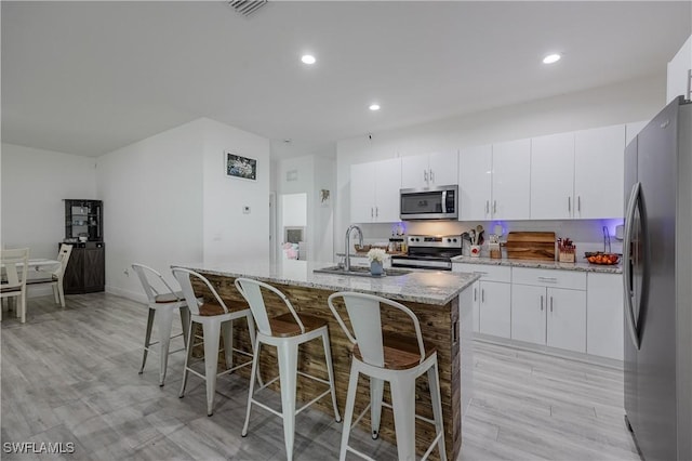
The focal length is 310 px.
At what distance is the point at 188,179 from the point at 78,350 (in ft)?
7.81

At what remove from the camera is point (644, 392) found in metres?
1.64

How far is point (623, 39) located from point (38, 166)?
8.77m

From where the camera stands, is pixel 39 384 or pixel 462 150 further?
pixel 462 150

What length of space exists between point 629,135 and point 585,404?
8.11 ft

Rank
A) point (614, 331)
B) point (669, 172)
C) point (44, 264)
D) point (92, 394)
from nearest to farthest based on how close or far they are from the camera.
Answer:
point (669, 172), point (92, 394), point (614, 331), point (44, 264)

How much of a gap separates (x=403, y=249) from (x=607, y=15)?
3.12 meters

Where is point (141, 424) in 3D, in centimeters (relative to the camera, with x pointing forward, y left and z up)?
(204, 133, -126)

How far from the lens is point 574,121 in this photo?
3.49m

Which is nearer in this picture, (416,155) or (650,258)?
(650,258)

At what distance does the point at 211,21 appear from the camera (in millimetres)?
2291

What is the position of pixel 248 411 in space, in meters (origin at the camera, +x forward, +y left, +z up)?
(1.90, 0.60, -1.10)

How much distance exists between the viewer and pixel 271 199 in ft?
23.6

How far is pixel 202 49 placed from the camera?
2.64m

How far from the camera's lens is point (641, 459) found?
1718 millimetres

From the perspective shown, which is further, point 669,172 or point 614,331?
point 614,331

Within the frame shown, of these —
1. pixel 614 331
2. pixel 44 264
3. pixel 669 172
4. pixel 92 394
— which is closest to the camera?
pixel 669 172

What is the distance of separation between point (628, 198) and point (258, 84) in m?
3.27

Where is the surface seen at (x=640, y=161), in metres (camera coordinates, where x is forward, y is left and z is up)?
(1.70, -1.60, 0.37)

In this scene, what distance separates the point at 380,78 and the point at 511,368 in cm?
303

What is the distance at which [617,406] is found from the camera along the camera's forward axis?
224cm

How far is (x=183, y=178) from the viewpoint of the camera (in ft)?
14.9

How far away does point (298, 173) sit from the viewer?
22.3ft
